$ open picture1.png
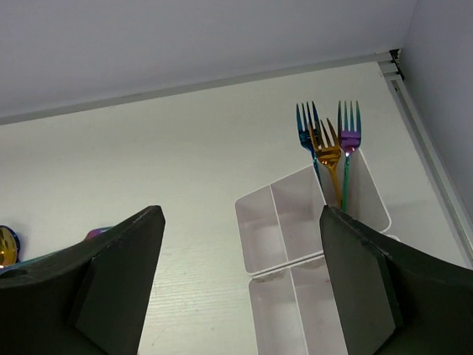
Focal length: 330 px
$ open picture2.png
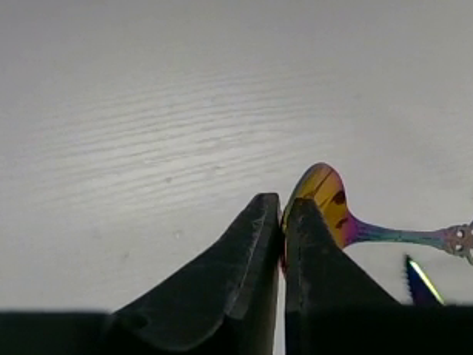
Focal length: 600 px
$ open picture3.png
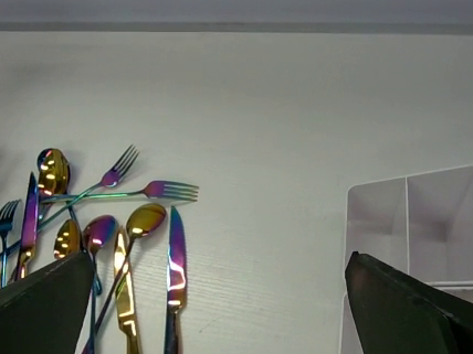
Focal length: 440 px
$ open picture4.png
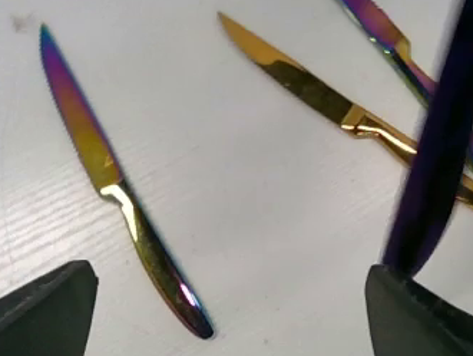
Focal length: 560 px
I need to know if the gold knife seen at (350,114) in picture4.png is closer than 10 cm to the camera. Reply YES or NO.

NO.

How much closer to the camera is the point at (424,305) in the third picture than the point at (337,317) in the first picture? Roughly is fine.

29 cm.

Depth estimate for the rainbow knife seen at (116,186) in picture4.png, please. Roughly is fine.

Roughly 33 cm.

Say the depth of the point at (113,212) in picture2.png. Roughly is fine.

Roughly 33 cm.

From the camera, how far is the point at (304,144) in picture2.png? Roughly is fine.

Roughly 32 cm.

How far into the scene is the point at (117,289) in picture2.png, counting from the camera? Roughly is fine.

Roughly 33 cm.

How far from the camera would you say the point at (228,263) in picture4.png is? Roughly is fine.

Roughly 33 cm.

